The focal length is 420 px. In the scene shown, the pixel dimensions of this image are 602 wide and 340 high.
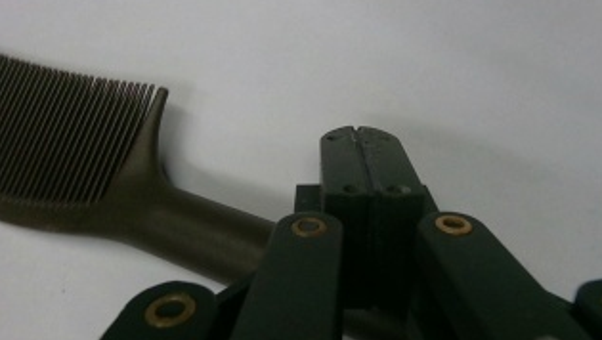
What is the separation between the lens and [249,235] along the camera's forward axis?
0.096 meters

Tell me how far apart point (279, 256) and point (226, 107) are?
0.071m

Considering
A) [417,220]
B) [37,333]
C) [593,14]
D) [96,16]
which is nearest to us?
[417,220]

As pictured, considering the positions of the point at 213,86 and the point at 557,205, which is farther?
the point at 213,86

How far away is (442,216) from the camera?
0.075m

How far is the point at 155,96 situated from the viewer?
5.24 inches

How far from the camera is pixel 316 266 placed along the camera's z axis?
0.064m

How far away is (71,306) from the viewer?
12.5cm

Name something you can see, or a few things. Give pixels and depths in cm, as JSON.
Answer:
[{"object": "comb", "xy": [44, 163], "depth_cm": 12.7}]

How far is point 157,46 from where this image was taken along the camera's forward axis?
0.139m

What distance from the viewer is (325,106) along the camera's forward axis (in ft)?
0.387

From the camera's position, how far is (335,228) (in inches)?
2.84

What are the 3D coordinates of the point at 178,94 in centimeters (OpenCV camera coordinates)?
(-3.8, -2.4, 13.2)

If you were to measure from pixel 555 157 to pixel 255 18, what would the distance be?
9.4 cm

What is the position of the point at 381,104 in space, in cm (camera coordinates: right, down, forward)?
(2.2, -1.8, 11.4)

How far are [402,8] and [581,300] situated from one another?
9.1 centimetres

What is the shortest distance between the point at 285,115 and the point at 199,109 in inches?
1.09

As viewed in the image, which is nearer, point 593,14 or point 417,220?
point 417,220
